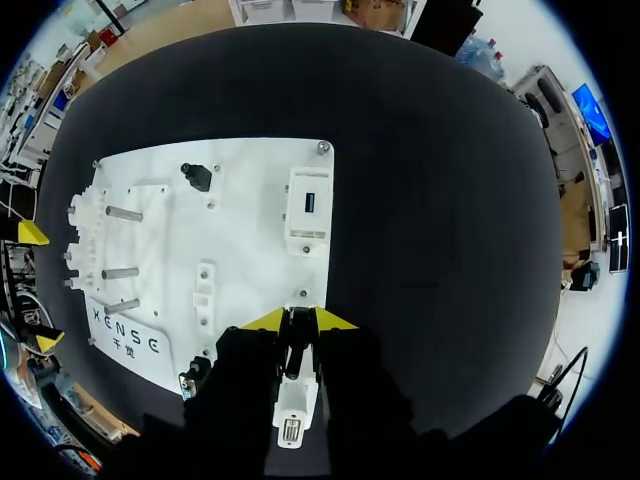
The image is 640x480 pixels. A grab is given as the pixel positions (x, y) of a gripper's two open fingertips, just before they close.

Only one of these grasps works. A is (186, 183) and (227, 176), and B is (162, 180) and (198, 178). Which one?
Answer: A

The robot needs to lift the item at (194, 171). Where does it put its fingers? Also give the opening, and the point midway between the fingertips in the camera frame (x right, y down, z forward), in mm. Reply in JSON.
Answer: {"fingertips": [[185, 181], [227, 182]], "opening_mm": 37, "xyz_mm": [-76, -38, 140]}

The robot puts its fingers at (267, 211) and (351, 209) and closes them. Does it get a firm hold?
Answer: Yes

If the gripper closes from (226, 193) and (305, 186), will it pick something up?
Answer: No

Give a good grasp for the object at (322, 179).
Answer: [[273, 208], [345, 210]]

